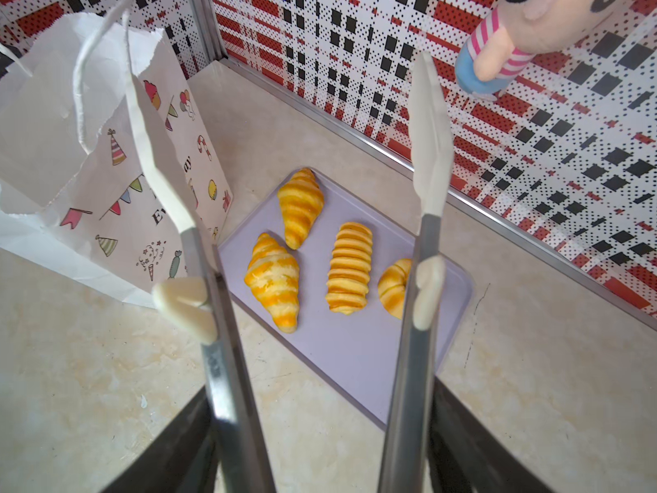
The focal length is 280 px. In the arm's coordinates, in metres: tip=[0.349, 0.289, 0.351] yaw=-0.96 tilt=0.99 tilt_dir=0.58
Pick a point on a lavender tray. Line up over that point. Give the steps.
Lavender tray: pixel (347, 354)
Going straight down, the gripper lands at: (305, 410)
Offset right in the picture ≈ 0.061 m
Offset up in the picture ≈ 0.068 m
Picture right, in the arm's axes = (cos(yaw), sin(yaw)) = (cos(-0.96), sin(-0.96)) = (0.574, -0.819)
Picture up, in the arm's axes = (-sin(yaw), cos(yaw)) = (0.819, 0.574)
Move = offset right * picture right + offset up * picture up = 0.061 * (0.574, -0.819) + 0.068 * (0.819, 0.574) = (0.091, -0.011) m
Goal = tip + move = (0.349, 0.289) + (0.091, -0.011) = (0.440, 0.278) m
Distance to move = sqrt(0.091^2 + (-0.011)^2) = 0.092 m
Already lined up (within 0.02 m)? 0.092 >= 0.02, so no
